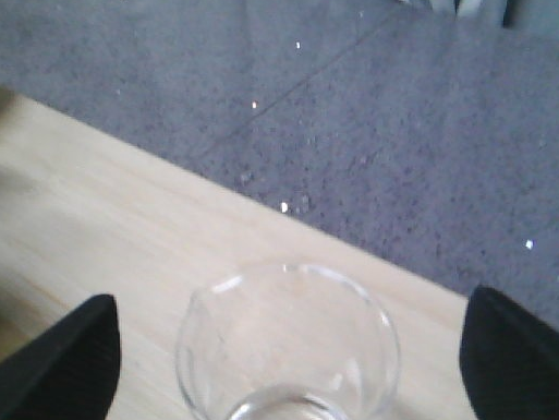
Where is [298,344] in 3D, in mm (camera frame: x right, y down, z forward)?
(7, 46, 188)

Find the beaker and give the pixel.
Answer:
[286,360]

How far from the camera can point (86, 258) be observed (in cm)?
22.2

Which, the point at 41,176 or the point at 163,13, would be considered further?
the point at 163,13

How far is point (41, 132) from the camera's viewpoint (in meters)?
0.29

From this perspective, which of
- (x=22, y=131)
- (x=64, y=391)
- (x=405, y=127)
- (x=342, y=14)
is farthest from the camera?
(x=342, y=14)

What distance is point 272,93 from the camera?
0.36 metres

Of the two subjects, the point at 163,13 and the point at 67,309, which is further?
the point at 163,13

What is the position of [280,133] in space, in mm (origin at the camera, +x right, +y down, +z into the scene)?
(1, -47, 326)

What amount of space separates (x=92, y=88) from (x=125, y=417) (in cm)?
25.9

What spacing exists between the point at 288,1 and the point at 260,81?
0.16 m

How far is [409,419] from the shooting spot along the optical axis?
0.17m

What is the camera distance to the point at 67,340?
3.67 inches

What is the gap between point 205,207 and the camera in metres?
0.24

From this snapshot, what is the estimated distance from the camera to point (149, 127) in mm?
332

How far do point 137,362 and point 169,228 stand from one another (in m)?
0.07

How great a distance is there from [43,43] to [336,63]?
0.759ft

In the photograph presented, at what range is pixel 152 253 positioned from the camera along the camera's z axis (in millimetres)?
223
